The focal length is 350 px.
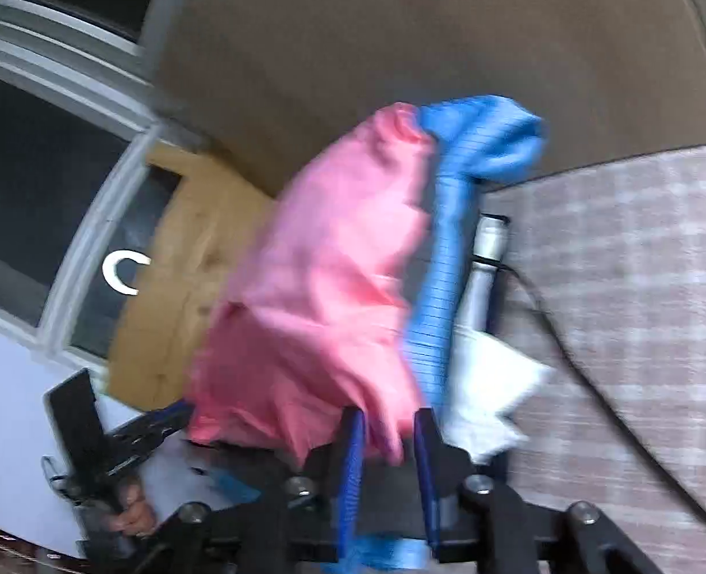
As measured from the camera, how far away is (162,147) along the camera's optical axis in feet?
1.648

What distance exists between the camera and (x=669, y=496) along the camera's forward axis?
0.118 metres

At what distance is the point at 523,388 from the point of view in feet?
0.695

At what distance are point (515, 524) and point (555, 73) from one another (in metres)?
0.308

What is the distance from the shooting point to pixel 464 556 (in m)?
0.058

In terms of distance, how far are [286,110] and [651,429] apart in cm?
45.2

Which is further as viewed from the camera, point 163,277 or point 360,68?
point 163,277

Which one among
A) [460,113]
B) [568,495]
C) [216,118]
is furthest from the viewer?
[216,118]

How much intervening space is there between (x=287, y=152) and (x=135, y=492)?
1.436 feet

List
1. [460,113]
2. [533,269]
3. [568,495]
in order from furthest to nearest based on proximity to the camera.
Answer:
1. [533,269]
2. [460,113]
3. [568,495]

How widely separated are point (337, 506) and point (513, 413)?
8.37 inches

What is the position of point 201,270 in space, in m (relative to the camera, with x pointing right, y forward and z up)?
(-0.235, 0.517, 0.030)

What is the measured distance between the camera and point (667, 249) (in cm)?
18.7

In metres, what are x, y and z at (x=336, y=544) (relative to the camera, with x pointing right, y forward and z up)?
(-0.005, 0.060, -0.053)

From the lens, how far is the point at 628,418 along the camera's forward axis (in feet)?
0.544

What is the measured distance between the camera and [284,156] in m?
0.444

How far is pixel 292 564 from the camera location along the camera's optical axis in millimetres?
56

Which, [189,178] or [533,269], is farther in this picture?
[189,178]

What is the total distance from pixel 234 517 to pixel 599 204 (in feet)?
1.112

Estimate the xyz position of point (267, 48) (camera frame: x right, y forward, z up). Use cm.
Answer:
(-9.3, 30.2, 24.9)

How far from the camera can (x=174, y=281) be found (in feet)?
1.625

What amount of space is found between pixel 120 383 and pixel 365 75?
515mm

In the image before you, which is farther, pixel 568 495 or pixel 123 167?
pixel 123 167
